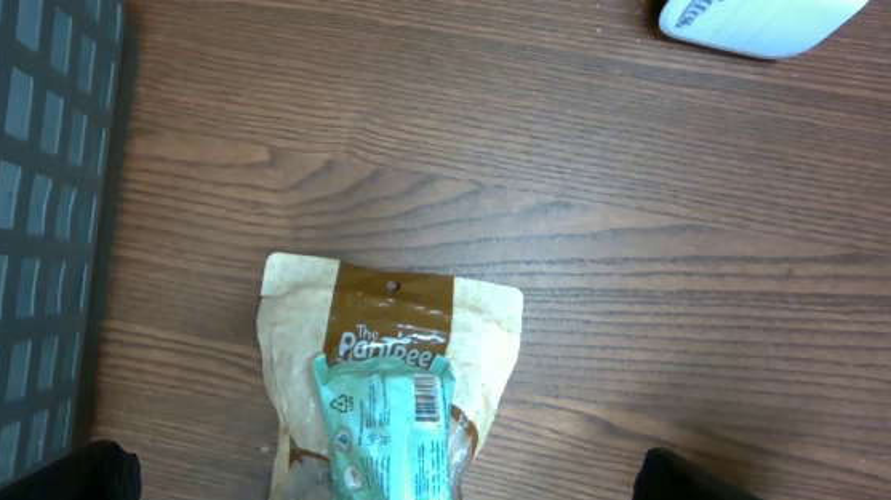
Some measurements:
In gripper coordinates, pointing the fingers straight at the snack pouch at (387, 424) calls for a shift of 0.004 metres right and 0.106 metres down.
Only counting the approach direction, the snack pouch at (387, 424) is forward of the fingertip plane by 0.136 metres.
